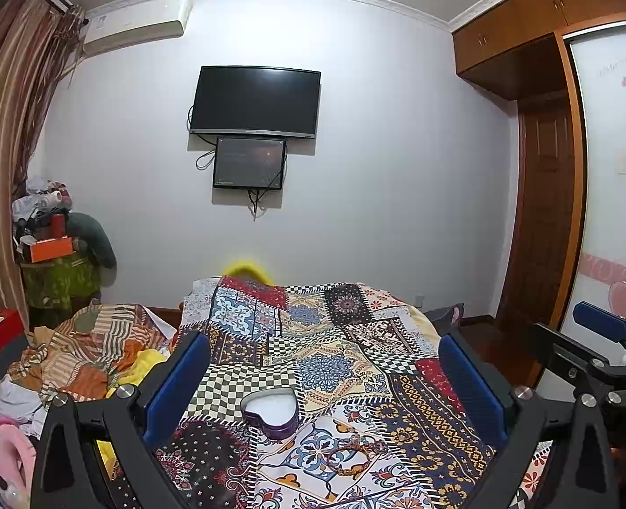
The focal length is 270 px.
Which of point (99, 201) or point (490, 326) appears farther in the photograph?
point (490, 326)

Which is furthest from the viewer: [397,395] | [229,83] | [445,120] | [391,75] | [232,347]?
[445,120]

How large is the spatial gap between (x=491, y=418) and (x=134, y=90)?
6.607 ft

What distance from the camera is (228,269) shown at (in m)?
1.57

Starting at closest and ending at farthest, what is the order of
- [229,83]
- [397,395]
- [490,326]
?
1. [397,395]
2. [229,83]
3. [490,326]

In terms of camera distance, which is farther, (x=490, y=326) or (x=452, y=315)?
(x=490, y=326)

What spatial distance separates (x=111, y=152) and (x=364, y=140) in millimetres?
1630

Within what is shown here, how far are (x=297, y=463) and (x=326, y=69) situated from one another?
1835mm

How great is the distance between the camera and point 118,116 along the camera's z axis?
1247mm

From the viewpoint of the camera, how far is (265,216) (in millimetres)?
1571

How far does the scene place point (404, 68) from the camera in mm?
1488

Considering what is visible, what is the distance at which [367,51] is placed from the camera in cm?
142.6

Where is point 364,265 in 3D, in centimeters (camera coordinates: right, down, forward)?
(33.3, 7.0, 174.5)

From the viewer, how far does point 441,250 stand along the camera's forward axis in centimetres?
182.2

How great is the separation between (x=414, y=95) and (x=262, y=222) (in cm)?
132.9

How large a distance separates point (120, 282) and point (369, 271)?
1.68 meters

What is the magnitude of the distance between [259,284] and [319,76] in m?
1.25

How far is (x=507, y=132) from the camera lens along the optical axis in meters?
1.72

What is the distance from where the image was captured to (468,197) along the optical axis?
177.0 cm

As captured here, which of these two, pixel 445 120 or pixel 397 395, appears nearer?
pixel 397 395

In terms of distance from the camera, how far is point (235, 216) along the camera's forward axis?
1.54m

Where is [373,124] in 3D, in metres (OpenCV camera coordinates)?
(0.375, -0.820, 1.548)

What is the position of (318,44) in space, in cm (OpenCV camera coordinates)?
(2.1, -135.3, 137.1)
